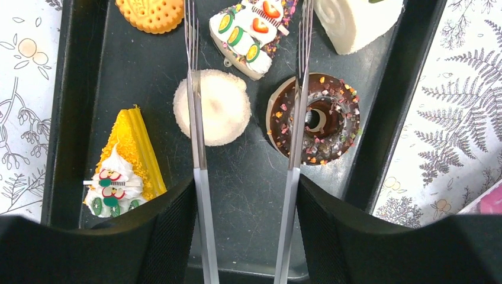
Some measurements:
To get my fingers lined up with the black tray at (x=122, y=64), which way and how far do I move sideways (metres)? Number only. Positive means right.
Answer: -0.092
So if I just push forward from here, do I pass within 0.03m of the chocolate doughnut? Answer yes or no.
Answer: No.
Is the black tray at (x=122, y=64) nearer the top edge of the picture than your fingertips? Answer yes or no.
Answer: Yes.
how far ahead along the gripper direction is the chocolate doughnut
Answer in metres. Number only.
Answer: 0.049
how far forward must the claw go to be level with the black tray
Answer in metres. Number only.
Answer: 0.080
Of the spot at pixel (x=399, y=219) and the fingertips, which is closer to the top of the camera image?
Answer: The fingertips.
